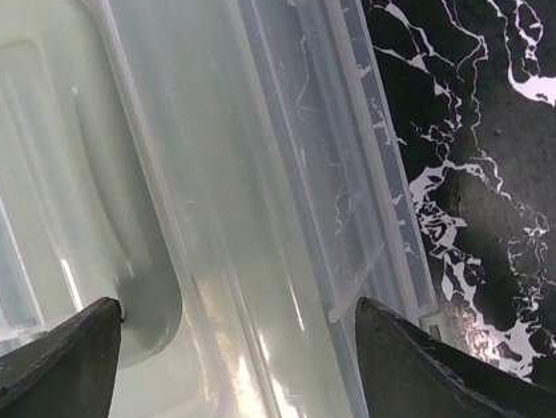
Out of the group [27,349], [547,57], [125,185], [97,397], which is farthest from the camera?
[547,57]

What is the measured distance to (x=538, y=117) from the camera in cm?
31.0

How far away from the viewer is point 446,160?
12.77 inches

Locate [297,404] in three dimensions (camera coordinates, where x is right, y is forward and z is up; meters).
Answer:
(0.005, 0.143, -0.055)

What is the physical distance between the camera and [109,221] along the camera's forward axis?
0.472ft

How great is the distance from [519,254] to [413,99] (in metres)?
0.114

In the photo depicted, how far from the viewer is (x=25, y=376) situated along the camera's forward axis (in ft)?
0.282

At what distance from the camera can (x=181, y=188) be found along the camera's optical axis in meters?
0.138

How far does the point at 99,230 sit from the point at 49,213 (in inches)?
0.72

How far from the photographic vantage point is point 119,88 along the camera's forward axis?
139mm

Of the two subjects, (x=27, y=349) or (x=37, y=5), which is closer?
(x=27, y=349)

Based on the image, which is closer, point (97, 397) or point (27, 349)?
point (27, 349)

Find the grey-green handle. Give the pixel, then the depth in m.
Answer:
(40,81), 0.143 m

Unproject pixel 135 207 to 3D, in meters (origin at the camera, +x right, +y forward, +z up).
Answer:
(-0.040, 0.142, 0.001)

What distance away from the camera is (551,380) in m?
0.326

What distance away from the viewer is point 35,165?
149mm

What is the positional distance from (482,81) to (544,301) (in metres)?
0.137

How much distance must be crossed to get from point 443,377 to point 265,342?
0.060m
